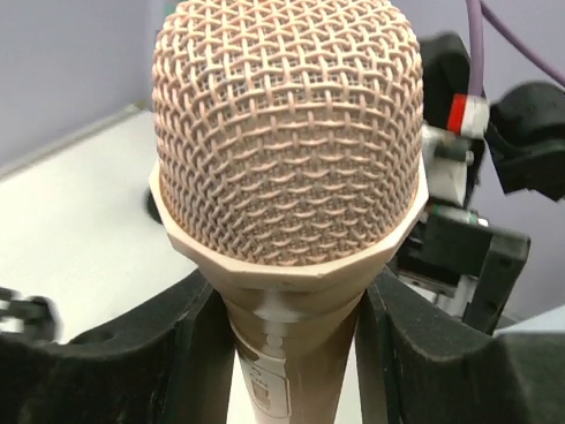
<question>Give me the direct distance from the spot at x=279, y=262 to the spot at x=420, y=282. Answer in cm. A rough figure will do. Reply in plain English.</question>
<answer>Straight-line distance, the spot at x=279, y=262 to the spot at x=420, y=282: 27 cm.</answer>
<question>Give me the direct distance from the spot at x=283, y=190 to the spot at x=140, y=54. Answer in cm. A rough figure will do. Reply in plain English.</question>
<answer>Straight-line distance, the spot at x=283, y=190 to the spot at x=140, y=54: 96 cm.</answer>
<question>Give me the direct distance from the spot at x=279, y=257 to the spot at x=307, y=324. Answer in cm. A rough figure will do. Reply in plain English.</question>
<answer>Straight-line distance, the spot at x=279, y=257 to the spot at x=307, y=324: 3 cm.</answer>
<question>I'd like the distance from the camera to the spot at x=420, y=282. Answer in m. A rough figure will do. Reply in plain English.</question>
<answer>Looking through the camera, the spot at x=420, y=282 is about 0.32 m away.</answer>
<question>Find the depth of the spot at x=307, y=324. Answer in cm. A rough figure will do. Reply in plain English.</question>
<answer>Seen from the camera, the spot at x=307, y=324 lies at a depth of 10 cm.</answer>
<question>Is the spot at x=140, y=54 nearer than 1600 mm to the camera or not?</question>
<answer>Yes.</answer>
